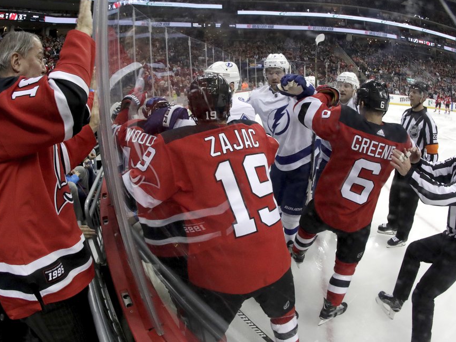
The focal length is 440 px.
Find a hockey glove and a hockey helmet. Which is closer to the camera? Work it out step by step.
Hockey glove: pixel (295, 86), depth ~ 319.8 cm
Hockey helmet: pixel (209, 97), depth ~ 241.7 cm
Depths: 241.7 < 319.8
Answer: hockey helmet
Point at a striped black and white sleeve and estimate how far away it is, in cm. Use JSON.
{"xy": [445, 189], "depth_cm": 288.9}
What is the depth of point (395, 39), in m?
2.858
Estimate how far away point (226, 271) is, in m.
2.622
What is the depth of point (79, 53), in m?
2.626
